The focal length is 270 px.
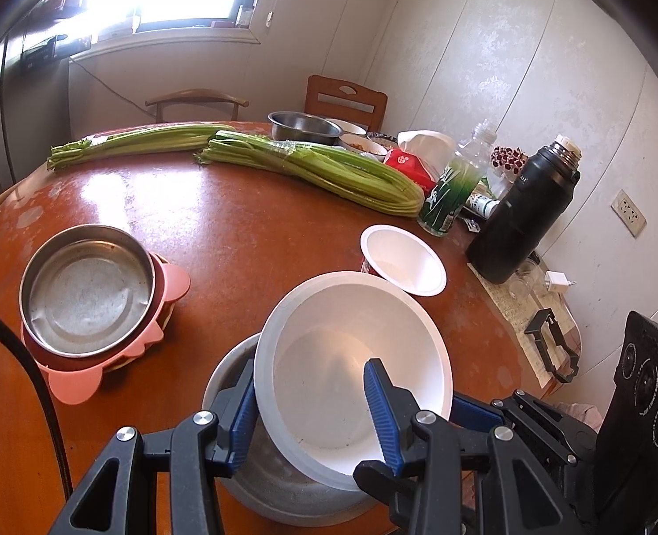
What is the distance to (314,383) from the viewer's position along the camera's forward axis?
14.5 cm

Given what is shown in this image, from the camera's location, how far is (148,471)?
5.3cm

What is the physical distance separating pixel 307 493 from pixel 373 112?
4.672 ft

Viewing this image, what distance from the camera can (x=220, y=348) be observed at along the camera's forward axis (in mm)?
213

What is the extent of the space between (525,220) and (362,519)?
446 millimetres

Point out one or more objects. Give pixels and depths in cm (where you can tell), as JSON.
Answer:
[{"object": "large white plastic bowl", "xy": [346, 340], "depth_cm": 15.9}, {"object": "pink lobed plastic plate", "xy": [77, 384]}, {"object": "green-labelled clear bottle", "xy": [456, 186]}, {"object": "round brown wooden table", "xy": [232, 234], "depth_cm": 31.6}, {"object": "steel pot", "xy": [304, 127]}, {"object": "shallow round steel dish", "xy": [284, 486], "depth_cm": 14.3}]

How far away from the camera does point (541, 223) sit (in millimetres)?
332

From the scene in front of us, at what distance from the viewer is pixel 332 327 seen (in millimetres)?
155

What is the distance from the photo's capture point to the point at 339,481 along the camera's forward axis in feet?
0.279

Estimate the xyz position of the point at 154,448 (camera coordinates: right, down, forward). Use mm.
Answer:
(-53, 54, 55)

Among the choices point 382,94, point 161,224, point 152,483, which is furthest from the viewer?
point 382,94

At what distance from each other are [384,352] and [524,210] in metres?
0.363

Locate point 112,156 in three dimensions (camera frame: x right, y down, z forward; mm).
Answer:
(-416, -233, 370)

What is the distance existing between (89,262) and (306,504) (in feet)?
0.900

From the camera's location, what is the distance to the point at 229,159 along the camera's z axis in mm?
432

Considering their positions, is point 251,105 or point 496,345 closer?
point 496,345

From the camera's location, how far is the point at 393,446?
2.72 inches

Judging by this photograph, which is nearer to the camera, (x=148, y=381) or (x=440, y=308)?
(x=148, y=381)
